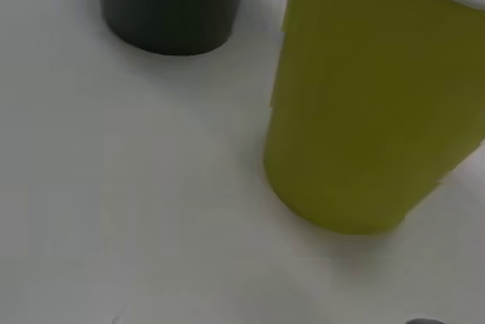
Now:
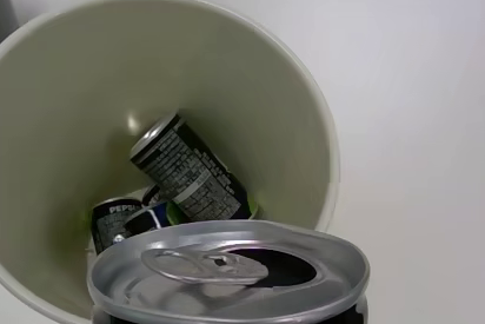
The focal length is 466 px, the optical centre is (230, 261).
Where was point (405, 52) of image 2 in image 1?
out of view
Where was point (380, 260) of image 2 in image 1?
out of view
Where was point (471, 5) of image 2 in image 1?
out of view
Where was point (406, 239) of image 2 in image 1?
out of view
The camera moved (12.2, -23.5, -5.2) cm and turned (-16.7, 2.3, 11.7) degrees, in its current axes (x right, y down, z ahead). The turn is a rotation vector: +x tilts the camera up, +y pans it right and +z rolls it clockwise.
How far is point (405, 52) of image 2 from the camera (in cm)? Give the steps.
Same point in image 1: out of view, so can't triangulate
Depth ≈ 55.6 cm
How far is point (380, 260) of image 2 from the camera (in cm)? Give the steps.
Same point in image 1: out of view, so can't triangulate
Depth ≈ 48.6 cm
